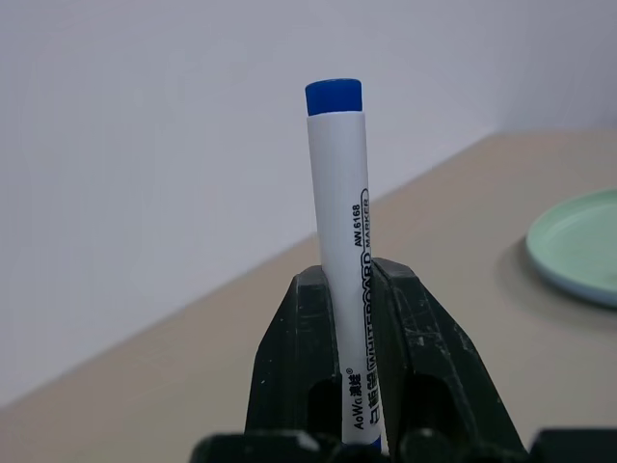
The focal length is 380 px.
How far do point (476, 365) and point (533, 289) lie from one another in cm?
36.1

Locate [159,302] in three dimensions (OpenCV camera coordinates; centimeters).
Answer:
(-21.8, 10.1, 55.7)

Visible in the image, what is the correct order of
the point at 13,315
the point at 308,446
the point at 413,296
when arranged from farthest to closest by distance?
the point at 13,315 > the point at 413,296 > the point at 308,446

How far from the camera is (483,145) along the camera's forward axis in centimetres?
79.7

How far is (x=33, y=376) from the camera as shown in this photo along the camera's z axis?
1.642ft

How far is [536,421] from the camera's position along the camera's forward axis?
257 millimetres

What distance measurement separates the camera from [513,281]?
38.8 centimetres

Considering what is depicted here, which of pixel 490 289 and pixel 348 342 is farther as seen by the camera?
pixel 490 289

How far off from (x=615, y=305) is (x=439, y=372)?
1.125ft

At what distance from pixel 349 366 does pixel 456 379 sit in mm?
39

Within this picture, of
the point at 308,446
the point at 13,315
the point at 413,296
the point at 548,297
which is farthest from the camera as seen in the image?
the point at 13,315

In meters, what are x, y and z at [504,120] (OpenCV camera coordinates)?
(0.435, -0.252, 0.835)

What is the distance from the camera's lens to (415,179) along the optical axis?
2.454 feet

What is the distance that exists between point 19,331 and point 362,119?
0.563 m

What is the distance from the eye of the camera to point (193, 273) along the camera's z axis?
0.570m

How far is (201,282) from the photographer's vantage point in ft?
1.903

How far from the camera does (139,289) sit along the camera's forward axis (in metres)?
0.537

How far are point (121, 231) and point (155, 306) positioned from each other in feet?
0.403

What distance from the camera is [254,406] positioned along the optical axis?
61 millimetres

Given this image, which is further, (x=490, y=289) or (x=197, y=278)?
(x=197, y=278)

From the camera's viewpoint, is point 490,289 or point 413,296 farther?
point 490,289

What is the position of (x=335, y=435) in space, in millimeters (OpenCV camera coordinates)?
(5, 34, 64)

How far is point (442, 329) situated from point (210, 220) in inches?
20.69
